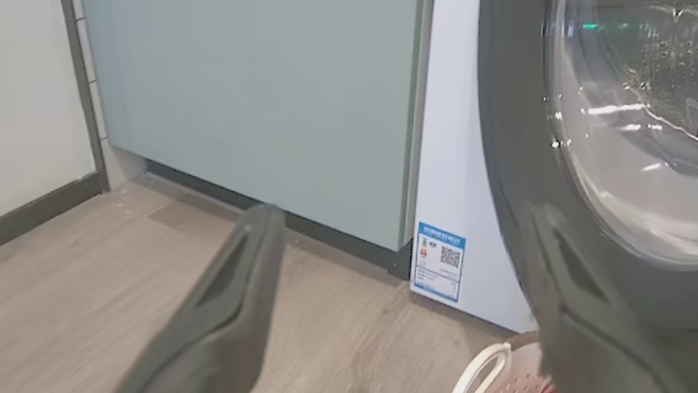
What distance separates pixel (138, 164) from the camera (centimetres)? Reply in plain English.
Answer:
Somewhere near 119.8cm.
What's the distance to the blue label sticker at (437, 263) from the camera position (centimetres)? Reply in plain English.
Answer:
It's roughly 81.2cm from the lens.
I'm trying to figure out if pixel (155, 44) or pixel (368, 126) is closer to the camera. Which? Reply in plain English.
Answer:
That's pixel (368, 126).
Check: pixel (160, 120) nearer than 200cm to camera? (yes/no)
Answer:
Yes
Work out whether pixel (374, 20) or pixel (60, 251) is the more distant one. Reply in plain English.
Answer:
My answer is pixel (60, 251).
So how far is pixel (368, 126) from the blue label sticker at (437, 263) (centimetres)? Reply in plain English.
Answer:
It comes to 20.5cm.
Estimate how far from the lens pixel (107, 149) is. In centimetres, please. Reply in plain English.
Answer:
It's about 114.1cm away.
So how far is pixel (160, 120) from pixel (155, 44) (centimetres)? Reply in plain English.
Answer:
My estimate is 13.2cm.
